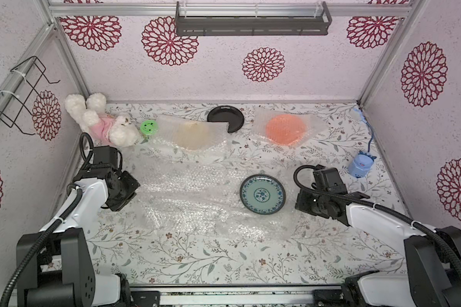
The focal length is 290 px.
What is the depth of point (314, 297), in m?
0.77
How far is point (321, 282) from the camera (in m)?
0.80
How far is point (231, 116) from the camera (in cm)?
115.9
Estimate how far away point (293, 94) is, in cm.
126.6
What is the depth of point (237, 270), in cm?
81.4
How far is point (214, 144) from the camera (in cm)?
102.6
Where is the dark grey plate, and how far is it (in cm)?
(224, 113), 118.0 cm
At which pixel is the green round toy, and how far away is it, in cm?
(149, 127), 109.1 cm
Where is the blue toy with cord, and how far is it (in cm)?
(361, 164), 95.6 cm
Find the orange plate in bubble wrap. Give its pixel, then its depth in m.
(289, 127), 1.108 m
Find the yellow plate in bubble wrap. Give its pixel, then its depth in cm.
(186, 133), 108.8 cm
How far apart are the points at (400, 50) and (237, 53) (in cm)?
58.7
